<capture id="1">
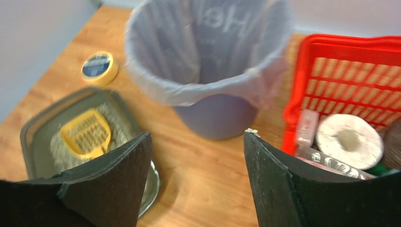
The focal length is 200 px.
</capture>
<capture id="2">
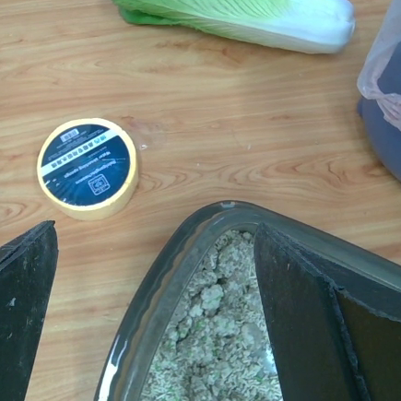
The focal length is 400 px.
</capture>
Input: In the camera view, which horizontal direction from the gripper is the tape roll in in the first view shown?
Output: right
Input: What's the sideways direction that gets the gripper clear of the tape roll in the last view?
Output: right
